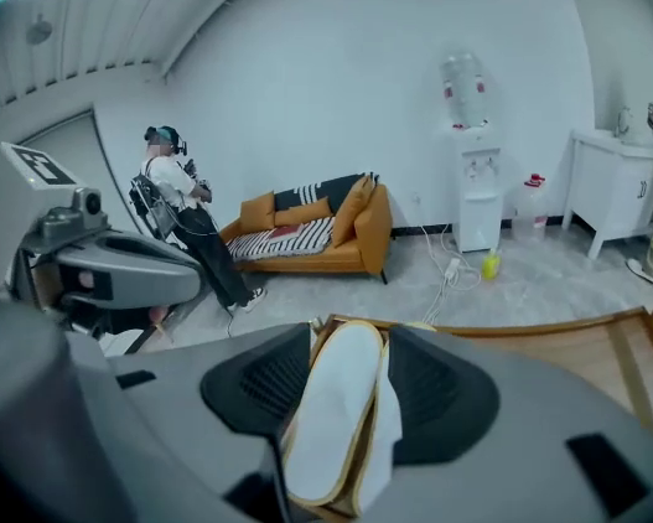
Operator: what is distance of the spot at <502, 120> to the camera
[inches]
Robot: It's 26.8 in away.
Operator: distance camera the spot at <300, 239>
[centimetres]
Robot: I'd say 139.2 cm.
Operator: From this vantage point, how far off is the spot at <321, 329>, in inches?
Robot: Around 13.5 in.
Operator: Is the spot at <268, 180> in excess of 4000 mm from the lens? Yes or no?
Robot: No.
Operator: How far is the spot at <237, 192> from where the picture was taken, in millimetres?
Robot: It's 2130 mm away.
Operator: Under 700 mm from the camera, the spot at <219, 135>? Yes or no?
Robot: No.
